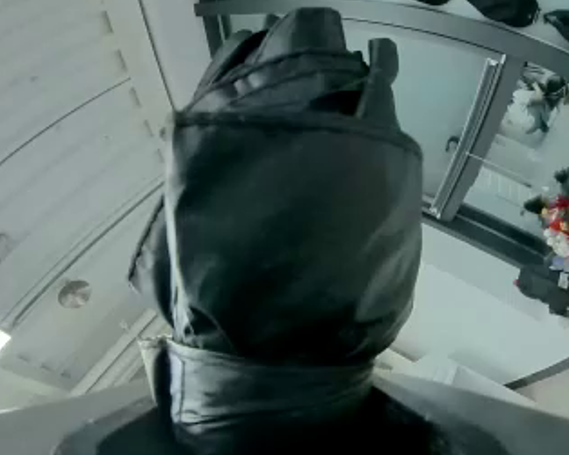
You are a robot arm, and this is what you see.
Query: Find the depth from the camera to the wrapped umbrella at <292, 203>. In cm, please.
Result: 7
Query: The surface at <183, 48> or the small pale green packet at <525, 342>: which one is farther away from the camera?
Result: can't see any small pale green packet
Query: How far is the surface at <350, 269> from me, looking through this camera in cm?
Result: 7
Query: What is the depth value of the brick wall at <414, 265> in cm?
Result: not in the image
